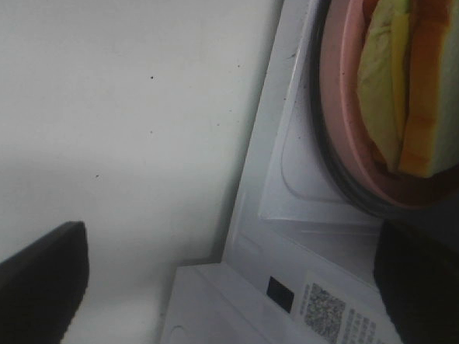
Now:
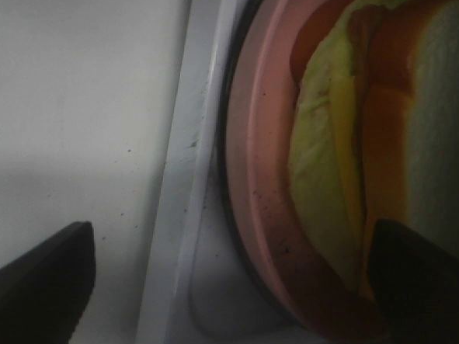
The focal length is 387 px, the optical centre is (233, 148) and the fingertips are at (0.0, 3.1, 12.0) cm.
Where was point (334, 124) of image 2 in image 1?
[392, 46]
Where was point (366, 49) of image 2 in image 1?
out of view
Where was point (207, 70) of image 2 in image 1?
[307, 4]
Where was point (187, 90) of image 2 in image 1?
[288, 20]
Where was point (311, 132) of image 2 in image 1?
[376, 51]
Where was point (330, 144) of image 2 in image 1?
[388, 60]
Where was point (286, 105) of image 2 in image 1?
[358, 32]
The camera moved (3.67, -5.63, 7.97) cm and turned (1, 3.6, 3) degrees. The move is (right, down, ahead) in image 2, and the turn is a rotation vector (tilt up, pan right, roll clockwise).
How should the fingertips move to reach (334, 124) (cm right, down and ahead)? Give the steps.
Match in image 1: (392, 46)
Lens distortion: small
Without the rotation = (392, 46) rotated by (-1, -3.6, -3) degrees = (358, 48)
Shift in y = 48 − 124 = -76 px
Pixels from centre = 48 − 148 = -100 px
Depth = (focal length × move down − pixels from centre × move ahead) ÷ shift = (387 × (-5.63) − (-100) × 7.97) ÷ (-76) = (-2178.81 − (-797)) ÷ (-76) = -1381.81 ÷ (-76) = 18.2 cm
Right of the camera = (x − centre x) × depth ÷ focal length = (334 − 233) × 18.2 ÷ 387 = 4.7 cm
Down from the camera = (y − centre y) × depth ÷ focal length = (124 − 148) × 18.2 ÷ 387 = -1.1 cm
Offset = (right, down, depth) − fingertips = (4.7, -1.1, 18.2) − (0.0, 3.1, 12.0) = (4.7, -4.2, 6.2) cm
Between the fingers? no
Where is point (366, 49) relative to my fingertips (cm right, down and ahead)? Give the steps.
Match in image 1: out of view, so can't triangulate
Depth by eye ≈ 18.7 cm
Right of the camera = (x − centre x) × depth ÷ focal length = (366 − 233) × 18.7 ÷ 387 = 6.4 cm
Down from the camera = (y − centre y) × depth ÷ focal length = (49 − 148) × 18.7 ÷ 387 = -4.8 cm
Offset = (right, down, depth) − fingertips = (6.4, -4.8, 18.7) − (0.0, 3.1, 12.0) = (6.4, -7.9, 6.7) cm
Between the fingers? no
